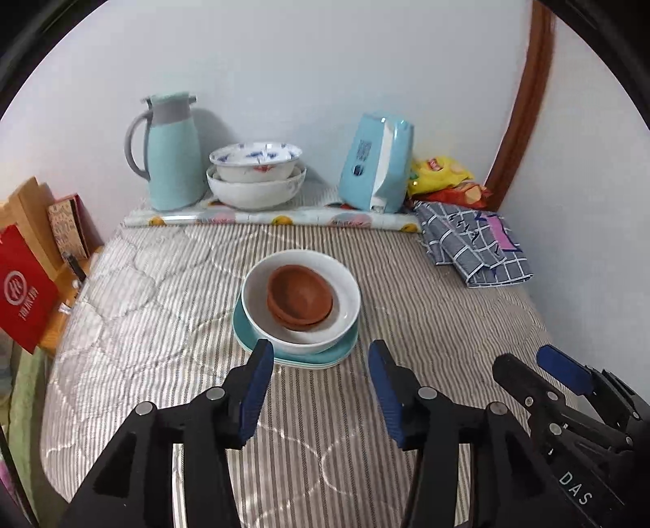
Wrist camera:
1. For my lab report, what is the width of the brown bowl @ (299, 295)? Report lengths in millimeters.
About 72 mm
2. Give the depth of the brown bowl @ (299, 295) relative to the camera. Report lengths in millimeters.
About 278 mm
